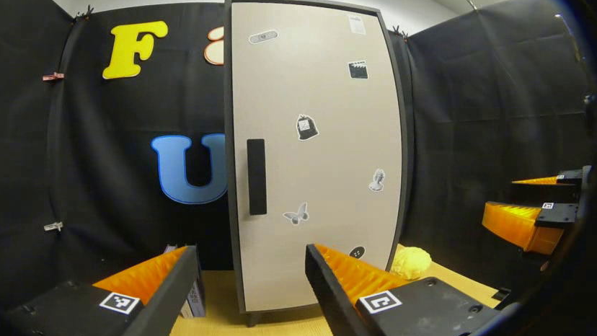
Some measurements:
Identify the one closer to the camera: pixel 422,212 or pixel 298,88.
pixel 298,88
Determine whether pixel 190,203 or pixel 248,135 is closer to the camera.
pixel 248,135
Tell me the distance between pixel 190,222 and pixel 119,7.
1.223 m
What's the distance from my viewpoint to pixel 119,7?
0.583 m
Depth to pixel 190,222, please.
0.824 m
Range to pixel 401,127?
0.499 m
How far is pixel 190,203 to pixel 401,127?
0.776 m
